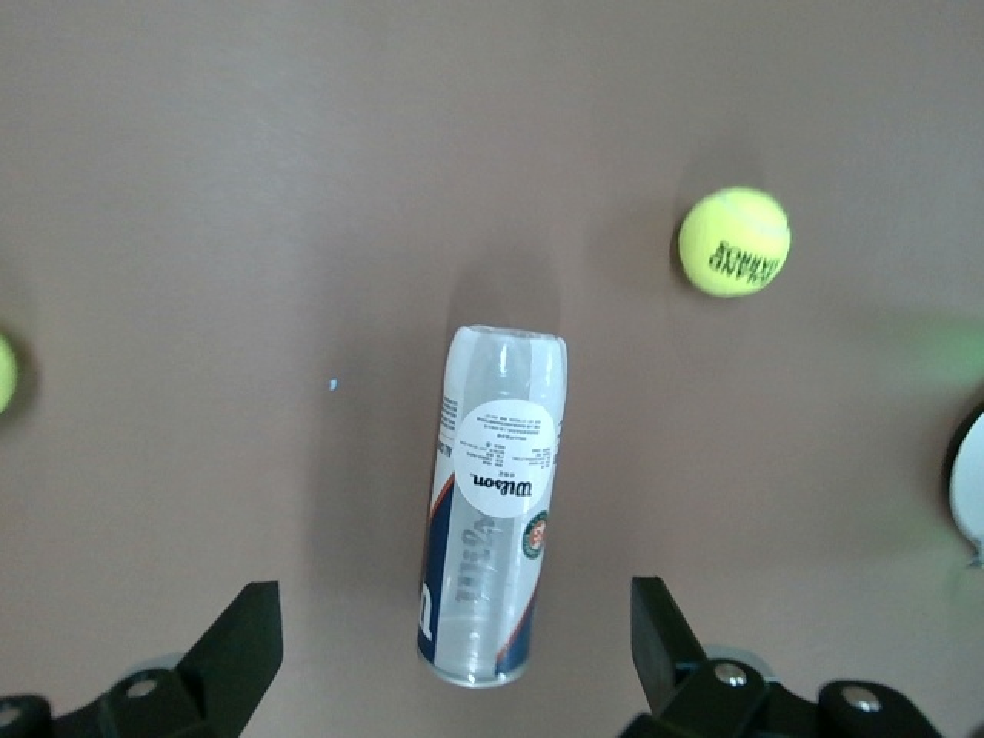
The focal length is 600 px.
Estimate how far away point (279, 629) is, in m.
0.148
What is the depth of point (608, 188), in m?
0.396
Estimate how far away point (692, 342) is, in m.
0.432
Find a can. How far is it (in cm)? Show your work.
Pixel: (492, 509)
Opposite edges: (467, 686), (512, 329)
Apparent size = √((512 - 467)² + (686 - 329)²) = 360 px
Physical size ≈ 21.4 cm
Depth = focal length · physical size / apparent size = 600 · 21.4 / 360 = 35.7 cm
